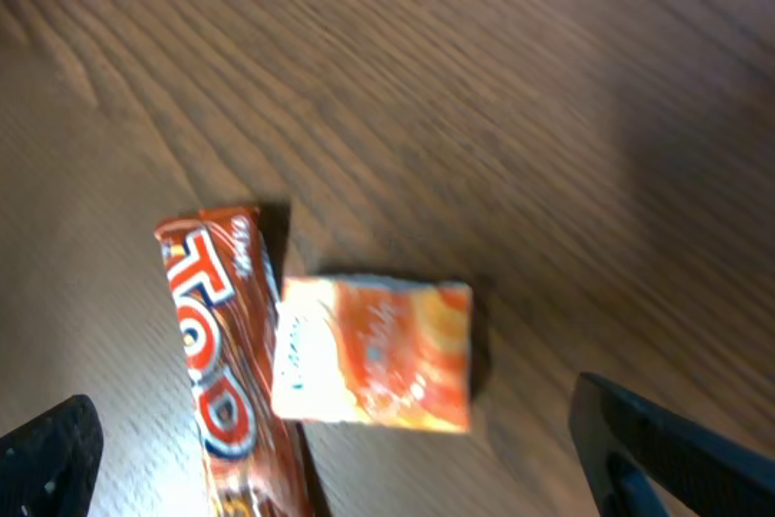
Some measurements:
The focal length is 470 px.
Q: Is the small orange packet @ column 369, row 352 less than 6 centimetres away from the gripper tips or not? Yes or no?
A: no
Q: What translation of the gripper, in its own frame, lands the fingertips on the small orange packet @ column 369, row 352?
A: right: 1.6 centimetres / down: 2.8 centimetres / forward: 6.4 centimetres
